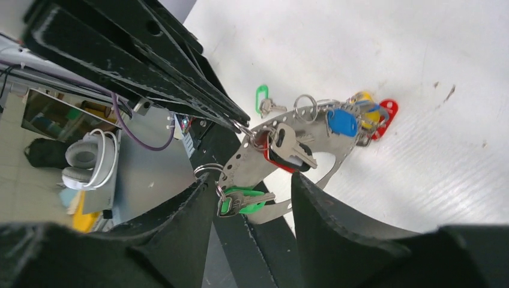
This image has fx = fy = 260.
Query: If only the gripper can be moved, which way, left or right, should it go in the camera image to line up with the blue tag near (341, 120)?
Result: right
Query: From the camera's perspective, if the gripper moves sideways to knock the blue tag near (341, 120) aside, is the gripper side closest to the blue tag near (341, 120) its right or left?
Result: right
